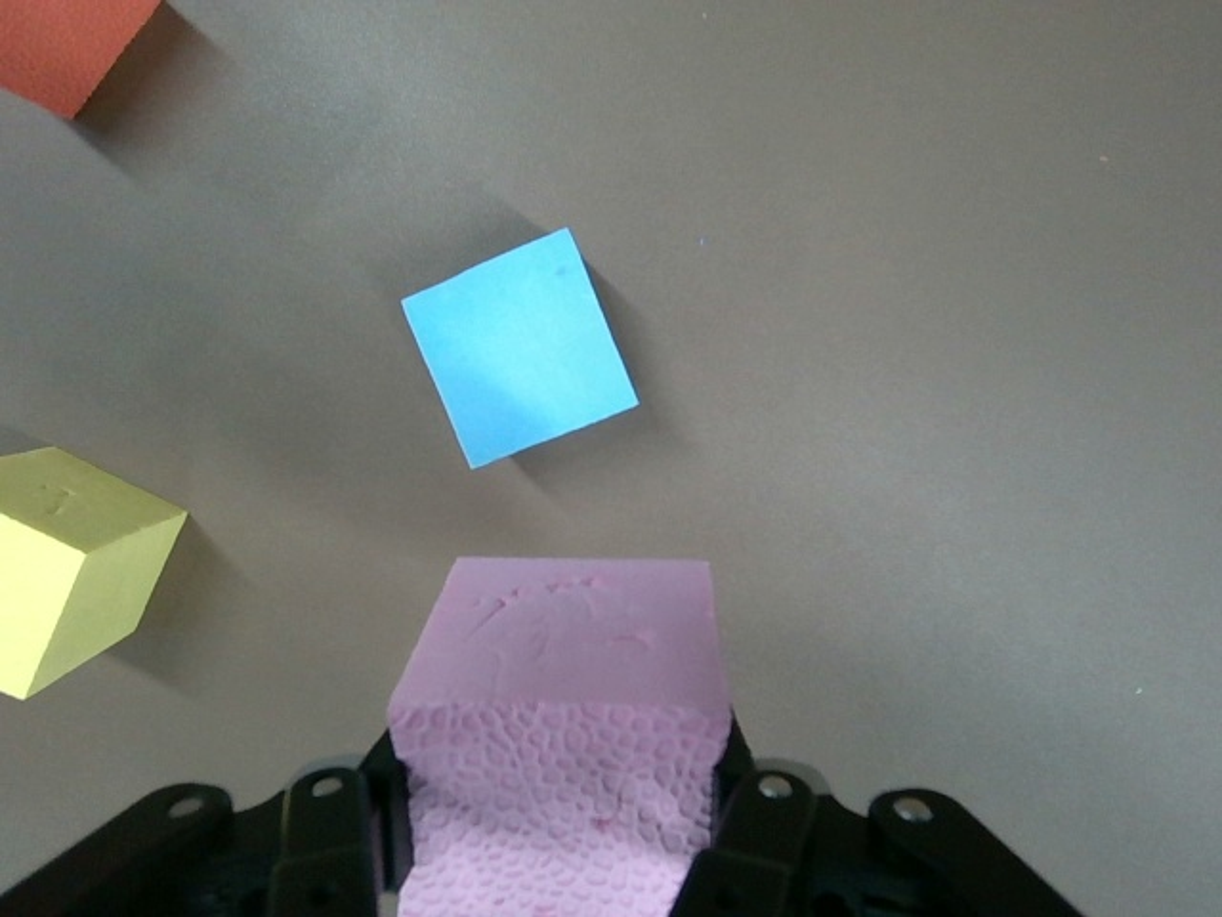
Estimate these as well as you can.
- Determine whether the light blue block at (516, 342) is narrower than 3 inches. (Y/N)
- Y.
- Camera-to-pink block at (562, 698) range?
- It's 4.9 inches away.
- how far away is the light blue block at (516, 342) from the pink block at (562, 698)
- I'd say 5.6 inches.
- How far away from the viewer does the yellow cube sit?
- Looks like 10.0 inches.
